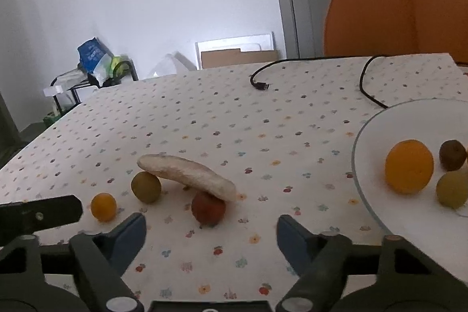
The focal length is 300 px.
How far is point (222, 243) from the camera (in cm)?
20.2
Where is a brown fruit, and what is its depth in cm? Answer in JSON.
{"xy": [452, 150], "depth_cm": 18.4}
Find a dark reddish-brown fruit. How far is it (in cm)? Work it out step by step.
Location: (207, 208)
Edge pixels: (192, 202), (223, 218)
Size in the image = √((223 - 192)² + (218 - 202)²) = 35 px
Actual size ≈ 2.5 cm
Distance from the camera = focal length · actual size / size in the image = 300 · 2.5 / 35 = 21.4 cm
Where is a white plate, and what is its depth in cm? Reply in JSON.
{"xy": [441, 232], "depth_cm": 15.3}
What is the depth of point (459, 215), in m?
0.157
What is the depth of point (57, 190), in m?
0.307
